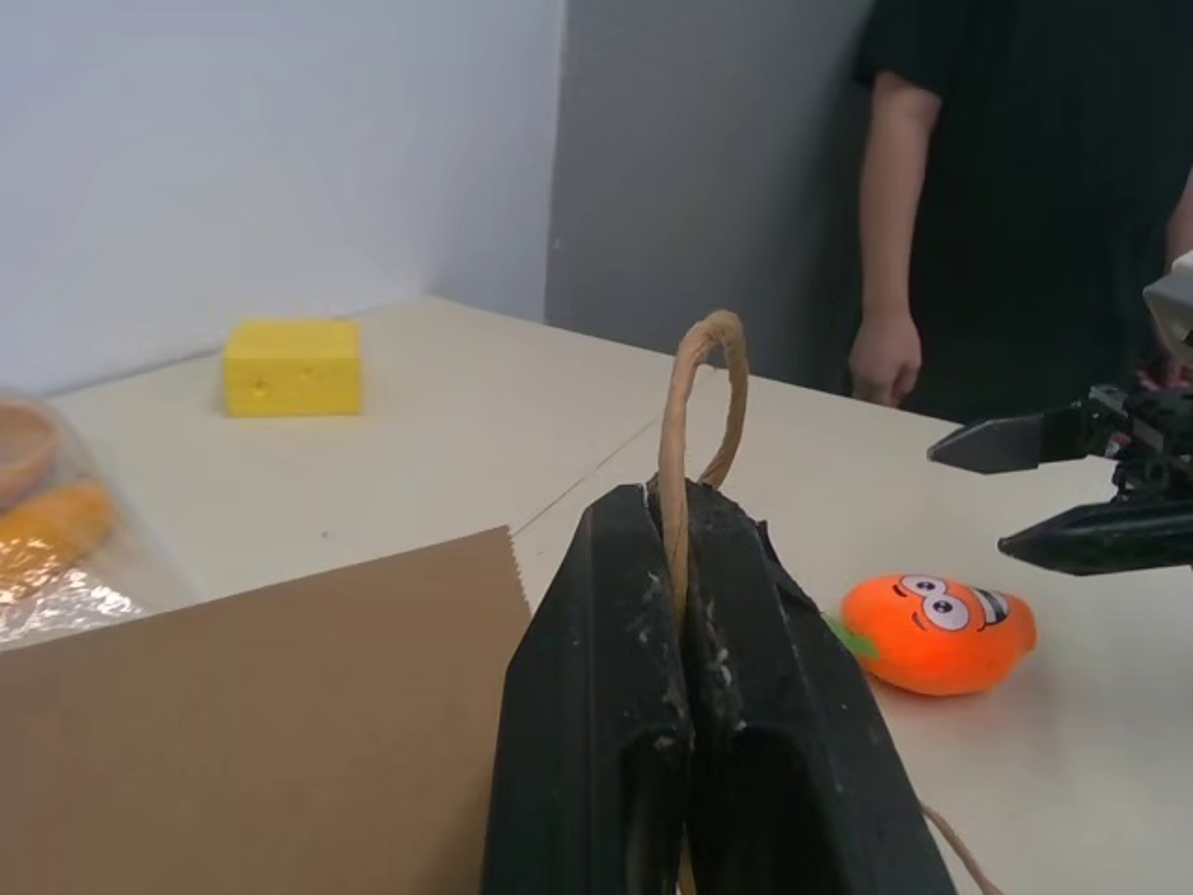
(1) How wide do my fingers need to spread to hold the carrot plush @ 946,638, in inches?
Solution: It measures about 2.0 inches.
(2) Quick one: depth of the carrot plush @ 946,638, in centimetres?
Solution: It's roughly 32.7 centimetres from the lens.
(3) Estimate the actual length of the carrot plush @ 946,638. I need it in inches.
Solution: 3.2 inches.
